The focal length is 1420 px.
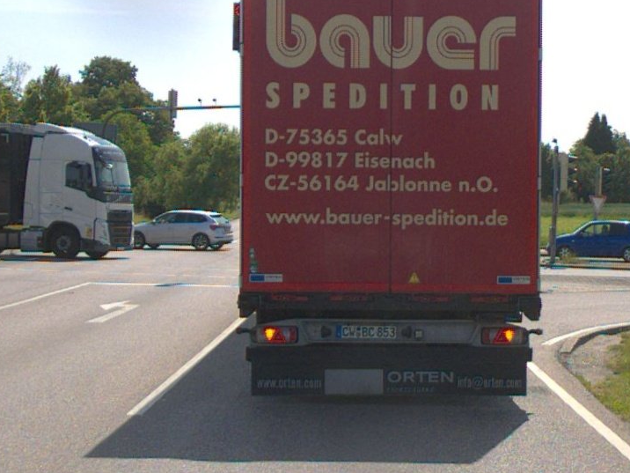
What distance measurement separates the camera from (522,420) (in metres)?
11.2

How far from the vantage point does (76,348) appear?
1683 cm

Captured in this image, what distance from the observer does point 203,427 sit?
35.0 ft

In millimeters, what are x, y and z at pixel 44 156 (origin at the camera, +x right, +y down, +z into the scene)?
(-8399, -2376, 44814)

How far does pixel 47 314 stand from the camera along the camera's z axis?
881 inches

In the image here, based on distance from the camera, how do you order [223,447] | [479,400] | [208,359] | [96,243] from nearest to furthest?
[223,447], [479,400], [208,359], [96,243]

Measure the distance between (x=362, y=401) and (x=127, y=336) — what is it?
6.85 meters

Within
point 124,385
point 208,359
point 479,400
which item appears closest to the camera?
point 479,400

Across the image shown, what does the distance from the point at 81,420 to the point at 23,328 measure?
8843 mm

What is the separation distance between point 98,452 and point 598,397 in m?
5.05

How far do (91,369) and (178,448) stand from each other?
5.07 m

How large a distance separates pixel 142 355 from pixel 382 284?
16.7 feet

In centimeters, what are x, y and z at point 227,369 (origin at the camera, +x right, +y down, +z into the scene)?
(-90, 131, 1479)

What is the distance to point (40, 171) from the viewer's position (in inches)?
1766

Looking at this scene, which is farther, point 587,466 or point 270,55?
point 270,55

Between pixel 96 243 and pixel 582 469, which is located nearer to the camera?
pixel 582 469

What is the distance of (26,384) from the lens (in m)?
13.4

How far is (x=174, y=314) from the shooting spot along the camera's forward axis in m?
22.4

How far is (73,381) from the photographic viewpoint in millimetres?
13559

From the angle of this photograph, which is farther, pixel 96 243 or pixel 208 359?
pixel 96 243

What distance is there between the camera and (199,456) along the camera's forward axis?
9.39m

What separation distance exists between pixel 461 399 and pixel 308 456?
3.31m

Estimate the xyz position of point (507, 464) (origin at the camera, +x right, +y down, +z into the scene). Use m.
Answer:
(1.24, 1.41, 9.16)
